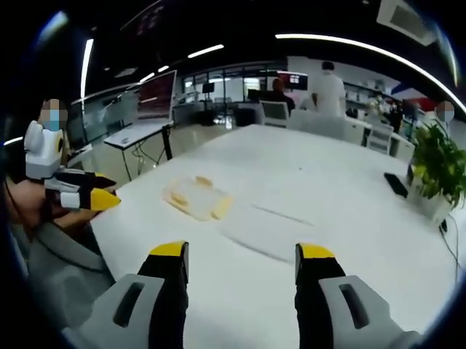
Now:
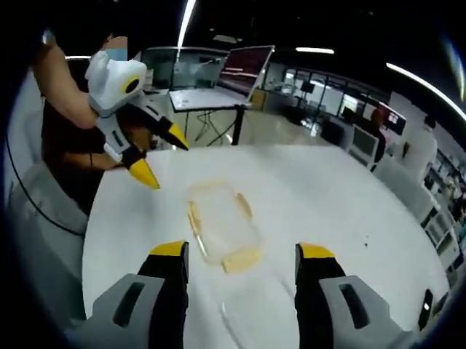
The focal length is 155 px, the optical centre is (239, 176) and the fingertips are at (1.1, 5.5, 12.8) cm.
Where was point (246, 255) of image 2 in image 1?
[222, 203]
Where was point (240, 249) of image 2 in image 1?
[217, 202]
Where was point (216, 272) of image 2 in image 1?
[210, 222]
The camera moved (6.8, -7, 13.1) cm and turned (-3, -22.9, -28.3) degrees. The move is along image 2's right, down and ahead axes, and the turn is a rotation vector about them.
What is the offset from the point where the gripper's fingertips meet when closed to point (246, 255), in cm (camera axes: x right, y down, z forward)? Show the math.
Match in image 1: (222, 203)
Lens distortion: too large to triangulate
Depth ≈ 22.8 cm
Right of the camera ≈ 1.2 cm
Down from the camera ≈ 12.8 cm
Offset = (right, down, depth) - fingertips = (1.2, 12.8, 22.8) - (1.1, 5.5, 12.8) = (0.1, 7.3, 10.0) cm
Between the fingers? no
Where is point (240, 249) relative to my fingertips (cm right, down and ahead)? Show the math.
Match in image 1: (217, 202)
Lens distortion: too large to triangulate
Depth ≈ 23.6 cm
Right of the camera ≈ 0.2 cm
Down from the camera ≈ 12.0 cm
Offset = (right, down, depth) - fingertips = (0.2, 12.0, 23.6) - (1.1, 5.5, 12.8) = (-0.9, 6.5, 10.8) cm
Between the fingers? no
